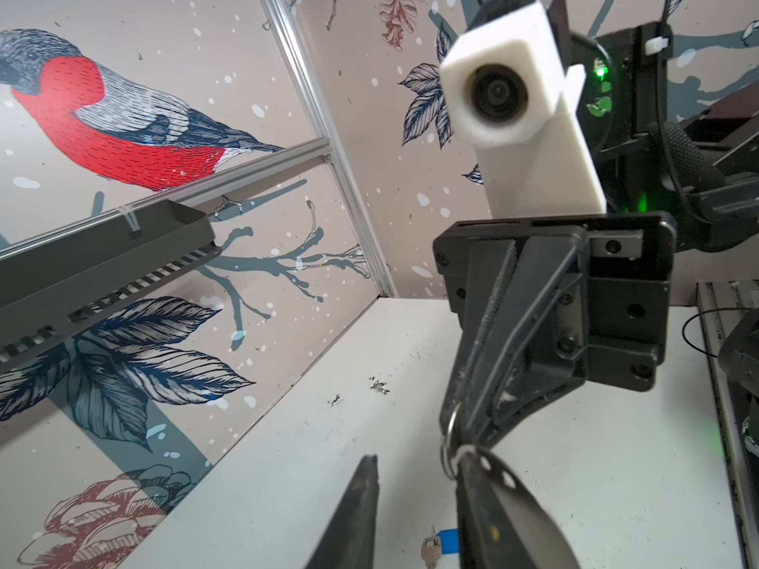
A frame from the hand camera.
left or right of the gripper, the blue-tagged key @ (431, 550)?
right
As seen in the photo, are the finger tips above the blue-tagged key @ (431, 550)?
yes
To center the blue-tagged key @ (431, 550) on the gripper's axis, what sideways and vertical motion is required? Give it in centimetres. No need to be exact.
2 centimetres to the right, 33 centimetres down
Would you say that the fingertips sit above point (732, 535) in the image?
yes
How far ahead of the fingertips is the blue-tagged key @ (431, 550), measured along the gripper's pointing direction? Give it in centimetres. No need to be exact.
14 centimetres
